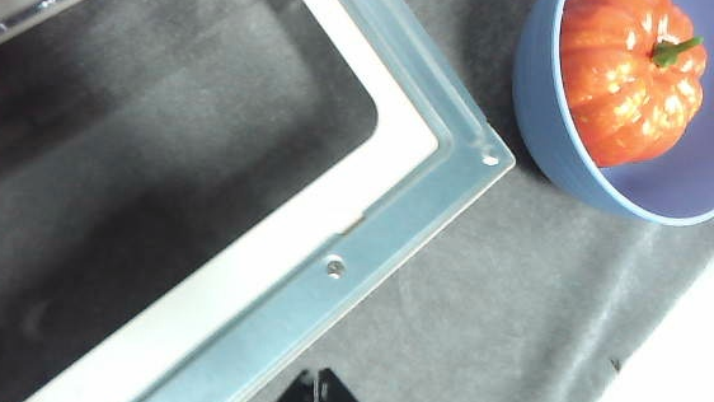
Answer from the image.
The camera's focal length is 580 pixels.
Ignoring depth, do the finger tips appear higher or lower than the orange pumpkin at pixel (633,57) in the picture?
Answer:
In the picture, the finger tips appear lower than the orange pumpkin at pixel (633,57).
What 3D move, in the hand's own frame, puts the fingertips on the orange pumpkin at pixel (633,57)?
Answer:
It's 5.3 inches right, 2.4 inches up and 5.7 inches forward in the gripper's frame.
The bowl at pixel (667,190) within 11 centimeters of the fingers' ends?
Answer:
no
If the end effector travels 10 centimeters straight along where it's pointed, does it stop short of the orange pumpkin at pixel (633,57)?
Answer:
yes
